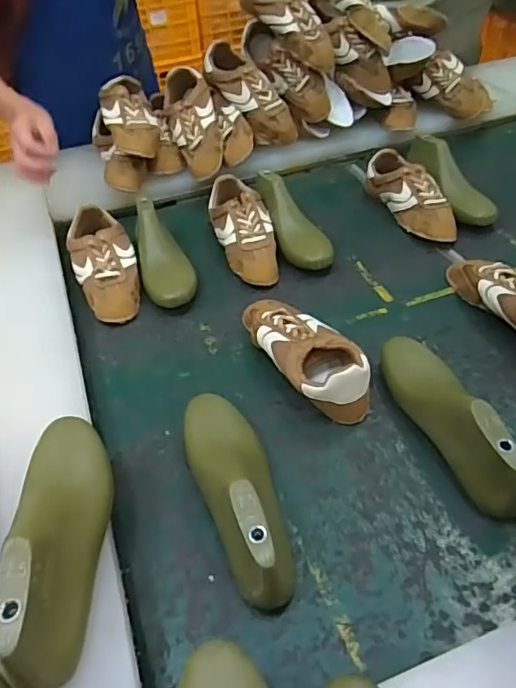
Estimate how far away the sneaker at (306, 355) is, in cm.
68.2
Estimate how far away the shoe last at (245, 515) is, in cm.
54.3
